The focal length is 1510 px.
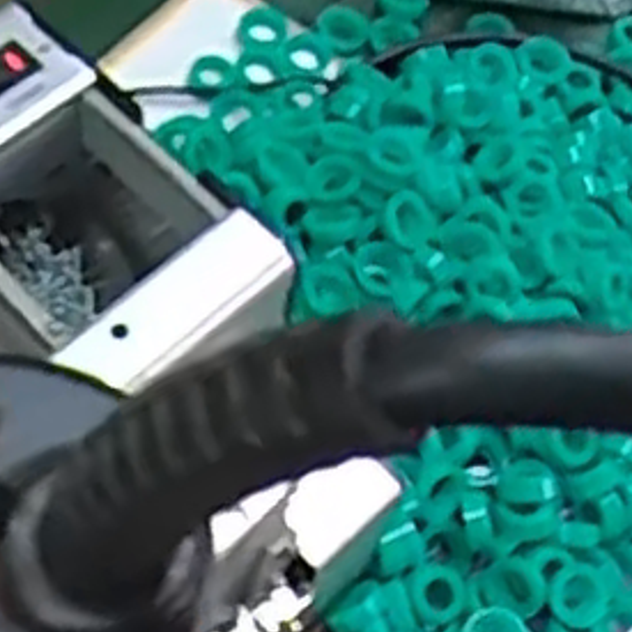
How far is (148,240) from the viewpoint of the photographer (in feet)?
1.51

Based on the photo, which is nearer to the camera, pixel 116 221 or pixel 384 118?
pixel 116 221

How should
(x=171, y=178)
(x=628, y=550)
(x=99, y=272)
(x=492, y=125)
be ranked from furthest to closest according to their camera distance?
1. (x=492, y=125)
2. (x=628, y=550)
3. (x=99, y=272)
4. (x=171, y=178)

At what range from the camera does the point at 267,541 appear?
1.440 feet

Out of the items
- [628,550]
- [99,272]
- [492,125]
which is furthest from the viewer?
[492,125]

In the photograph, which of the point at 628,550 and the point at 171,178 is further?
the point at 628,550

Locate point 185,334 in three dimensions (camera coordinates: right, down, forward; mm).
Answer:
(-35, 5, 408)

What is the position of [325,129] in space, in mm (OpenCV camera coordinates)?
(4, -73, 593)

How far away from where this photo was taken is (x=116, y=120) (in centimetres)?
44.1

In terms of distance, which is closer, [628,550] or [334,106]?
[628,550]

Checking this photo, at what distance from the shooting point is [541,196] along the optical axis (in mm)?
588

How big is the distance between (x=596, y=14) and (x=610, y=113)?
0.06m

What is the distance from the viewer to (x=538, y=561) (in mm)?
531

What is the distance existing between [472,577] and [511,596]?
1.7 centimetres

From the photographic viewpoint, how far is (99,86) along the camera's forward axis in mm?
443

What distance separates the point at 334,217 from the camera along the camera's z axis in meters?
0.57

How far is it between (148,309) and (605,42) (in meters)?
0.33

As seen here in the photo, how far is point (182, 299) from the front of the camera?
16.21 inches

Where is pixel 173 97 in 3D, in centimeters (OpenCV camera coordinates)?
(-5.8, -9.0, 61.9)

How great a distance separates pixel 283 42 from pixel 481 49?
8.4 cm

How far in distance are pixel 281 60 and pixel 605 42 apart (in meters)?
0.15

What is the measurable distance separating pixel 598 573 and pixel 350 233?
153 mm

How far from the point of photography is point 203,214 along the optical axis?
1.418 feet
